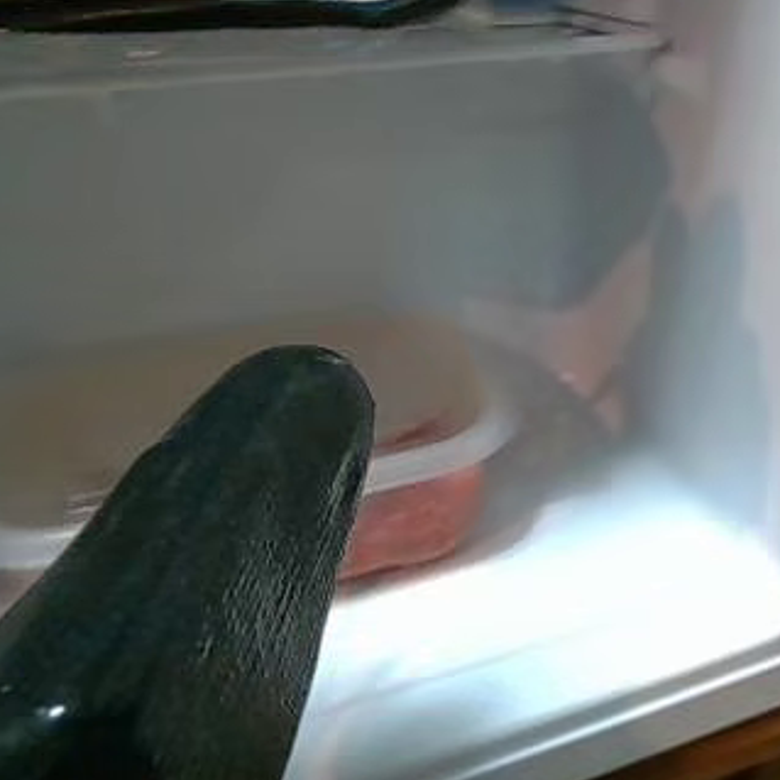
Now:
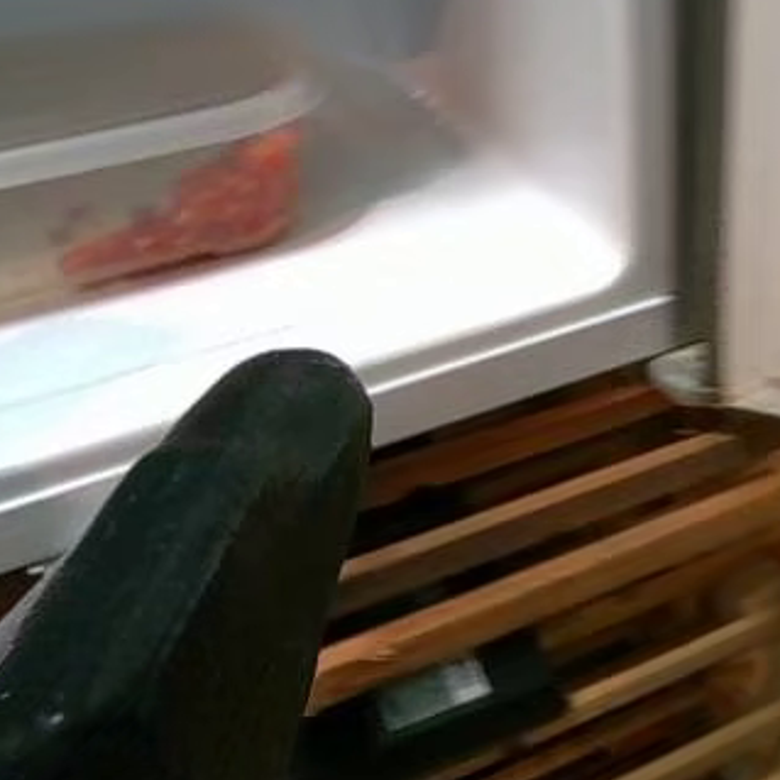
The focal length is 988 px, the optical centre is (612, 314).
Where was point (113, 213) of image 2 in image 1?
hidden
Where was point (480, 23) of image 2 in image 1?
[653, 341]
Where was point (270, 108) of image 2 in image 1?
[473, 439]
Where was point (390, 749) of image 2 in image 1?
out of view
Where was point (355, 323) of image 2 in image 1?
[548, 663]
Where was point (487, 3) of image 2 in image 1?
[666, 329]
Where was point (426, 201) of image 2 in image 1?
[590, 507]
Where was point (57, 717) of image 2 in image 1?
on the gripper
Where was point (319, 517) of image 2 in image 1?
on the gripper
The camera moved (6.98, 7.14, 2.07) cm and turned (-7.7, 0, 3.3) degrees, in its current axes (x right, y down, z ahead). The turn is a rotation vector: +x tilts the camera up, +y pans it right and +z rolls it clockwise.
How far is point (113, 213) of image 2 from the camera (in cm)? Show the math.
In image 1: hidden, so can't triangulate
Estimated depth ≈ 33.5 cm
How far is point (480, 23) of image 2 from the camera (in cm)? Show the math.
In image 1: (653, 341)
Lens distortion: small
Corrected for the turn = (653, 341) rotated by (7.7, 0, -3.3) degrees = (651, 205)
Parallax in y = 205 − 23 = 182 px
Pixels from centre = 205 − 314 = -109 px
Depth = (focal length × move down − pixels from centre × move ahead) ÷ parallax = (988 × 7.14 − (-109) × 2.07) ÷ 182 = (7054.32 − (-225.63)) ÷ 182 = 7279.95 ÷ 182 = 40.0 cm
